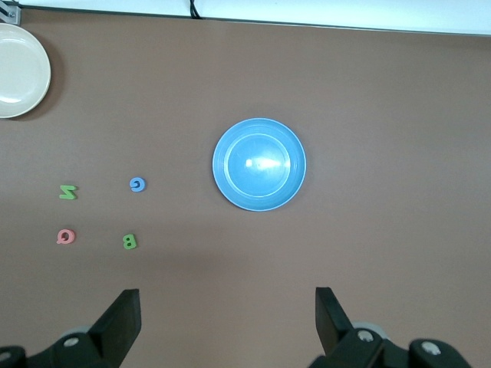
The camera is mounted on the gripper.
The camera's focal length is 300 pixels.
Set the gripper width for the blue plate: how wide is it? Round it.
roughly 20 cm

